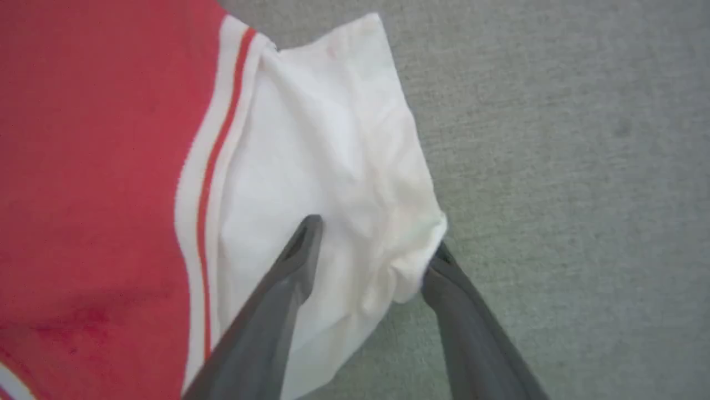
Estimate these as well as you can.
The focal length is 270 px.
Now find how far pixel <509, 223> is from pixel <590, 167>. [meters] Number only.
0.033
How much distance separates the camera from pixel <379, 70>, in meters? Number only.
0.099
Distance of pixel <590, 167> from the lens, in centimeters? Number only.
9.1
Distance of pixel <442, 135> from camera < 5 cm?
No.
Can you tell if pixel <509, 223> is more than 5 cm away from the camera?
Yes.
